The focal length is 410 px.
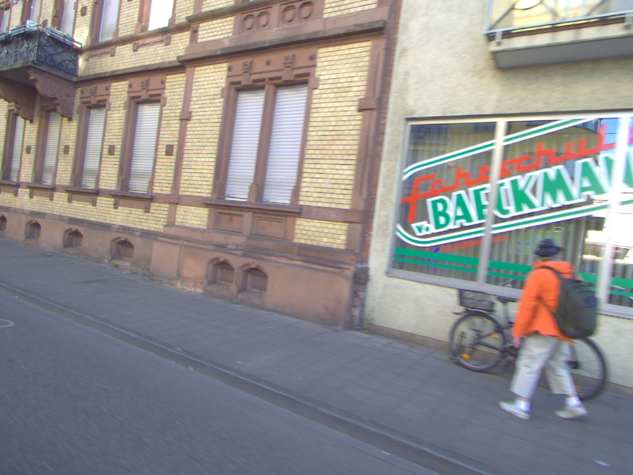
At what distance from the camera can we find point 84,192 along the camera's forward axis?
1088cm

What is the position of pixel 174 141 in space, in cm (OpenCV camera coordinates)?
(-310, -203, 923)

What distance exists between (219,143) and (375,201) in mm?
3547

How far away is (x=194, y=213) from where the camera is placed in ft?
27.6

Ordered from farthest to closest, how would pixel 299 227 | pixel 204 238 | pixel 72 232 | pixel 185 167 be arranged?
pixel 72 232, pixel 185 167, pixel 204 238, pixel 299 227

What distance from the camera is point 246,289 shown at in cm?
755

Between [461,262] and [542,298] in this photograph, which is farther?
[461,262]

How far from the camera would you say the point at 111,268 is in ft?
32.3

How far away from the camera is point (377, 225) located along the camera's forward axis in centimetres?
625

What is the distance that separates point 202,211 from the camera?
8272mm

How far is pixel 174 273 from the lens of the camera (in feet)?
27.3

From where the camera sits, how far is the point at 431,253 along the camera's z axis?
6213mm

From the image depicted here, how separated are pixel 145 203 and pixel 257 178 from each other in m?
3.43

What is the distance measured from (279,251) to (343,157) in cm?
189

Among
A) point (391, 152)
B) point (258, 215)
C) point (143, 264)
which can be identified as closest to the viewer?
point (391, 152)

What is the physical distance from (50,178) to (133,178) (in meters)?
3.86

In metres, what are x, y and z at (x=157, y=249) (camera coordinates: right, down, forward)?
(-3.29, 0.25, 8.70)

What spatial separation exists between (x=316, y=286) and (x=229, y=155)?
340 centimetres

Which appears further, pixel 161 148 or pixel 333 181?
pixel 161 148

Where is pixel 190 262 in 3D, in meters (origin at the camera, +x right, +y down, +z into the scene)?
(-2.44, 0.48, 8.10)

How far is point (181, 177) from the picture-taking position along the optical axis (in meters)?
8.71

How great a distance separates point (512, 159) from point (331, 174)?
2.75m

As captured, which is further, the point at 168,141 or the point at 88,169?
the point at 88,169
